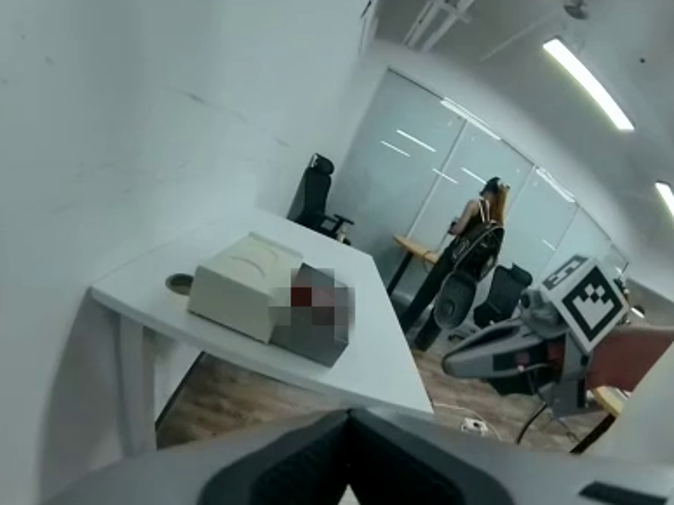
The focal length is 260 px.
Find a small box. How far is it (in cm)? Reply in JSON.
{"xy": [241, 286], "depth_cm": 35.7}
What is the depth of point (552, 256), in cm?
289.8
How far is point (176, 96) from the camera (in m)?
0.317
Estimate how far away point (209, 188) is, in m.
0.599
